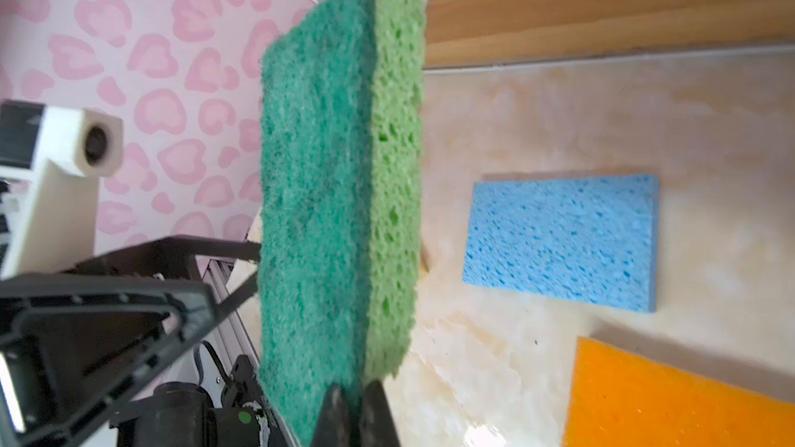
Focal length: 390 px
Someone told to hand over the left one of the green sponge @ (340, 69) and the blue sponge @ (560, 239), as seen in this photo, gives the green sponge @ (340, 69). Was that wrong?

No

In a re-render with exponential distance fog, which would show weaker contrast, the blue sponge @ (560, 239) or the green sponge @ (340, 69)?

The blue sponge

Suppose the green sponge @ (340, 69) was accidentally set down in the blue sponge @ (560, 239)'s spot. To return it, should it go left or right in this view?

Left

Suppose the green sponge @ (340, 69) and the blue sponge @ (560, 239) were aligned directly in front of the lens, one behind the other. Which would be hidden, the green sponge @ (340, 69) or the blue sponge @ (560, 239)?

The blue sponge

